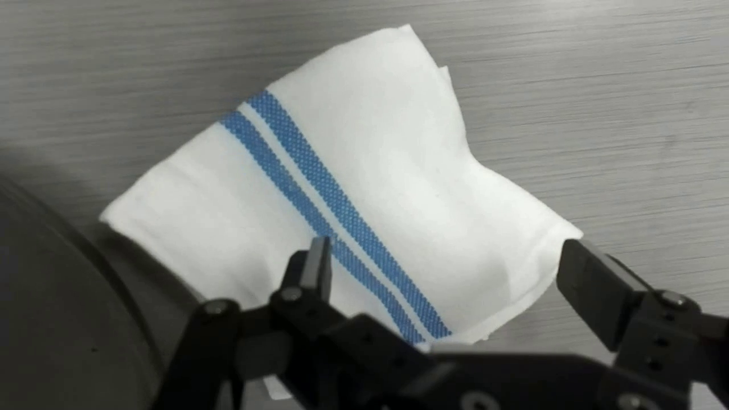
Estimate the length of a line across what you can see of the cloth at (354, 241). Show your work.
Physical size ~ 14.2 cm
Edges: (241, 104), (435, 340)
Size in pixels = sqrt((435 - 241)**2 + (340 - 104)**2) = 306 px
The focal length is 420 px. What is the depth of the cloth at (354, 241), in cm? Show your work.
Depth = focal length * physical size / size in pixels = 420 * 14.2 / 306 = 19.5 cm
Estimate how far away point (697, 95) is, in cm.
23.0
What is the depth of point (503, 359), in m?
0.095
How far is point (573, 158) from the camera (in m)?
0.231
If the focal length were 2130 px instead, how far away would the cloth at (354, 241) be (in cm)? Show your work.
Depth = focal length * physical size / size in pixels = 2130 * 14.2 / 306 = 98.8 cm
